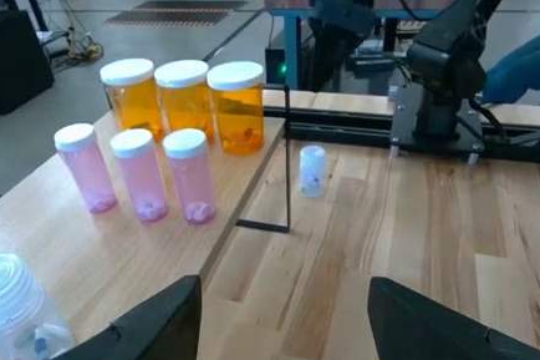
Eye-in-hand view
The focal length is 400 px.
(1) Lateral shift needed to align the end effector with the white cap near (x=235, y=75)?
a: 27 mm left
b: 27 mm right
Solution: a
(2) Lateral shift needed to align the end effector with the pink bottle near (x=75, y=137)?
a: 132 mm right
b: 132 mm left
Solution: b
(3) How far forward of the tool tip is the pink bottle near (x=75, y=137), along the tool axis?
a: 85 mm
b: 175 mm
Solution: b
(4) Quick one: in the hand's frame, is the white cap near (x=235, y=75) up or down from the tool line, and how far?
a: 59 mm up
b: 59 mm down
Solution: a
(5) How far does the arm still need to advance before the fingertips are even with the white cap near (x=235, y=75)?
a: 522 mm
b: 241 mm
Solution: b
